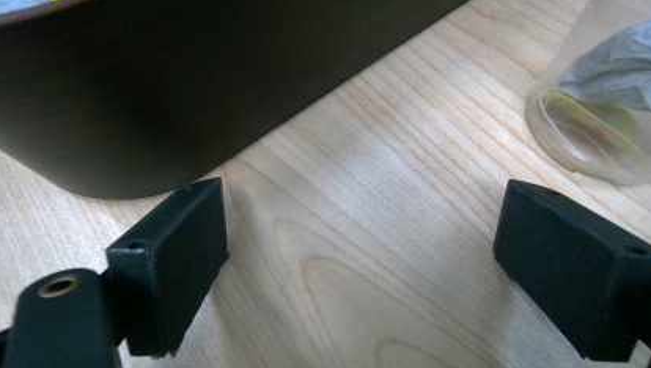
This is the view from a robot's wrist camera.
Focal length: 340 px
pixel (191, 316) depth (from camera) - 71 mm.
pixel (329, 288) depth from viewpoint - 95 mm.
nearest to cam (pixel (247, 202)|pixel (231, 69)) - Pixel (231, 69).
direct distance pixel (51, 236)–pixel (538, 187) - 136 mm.
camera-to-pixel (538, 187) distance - 80 mm.
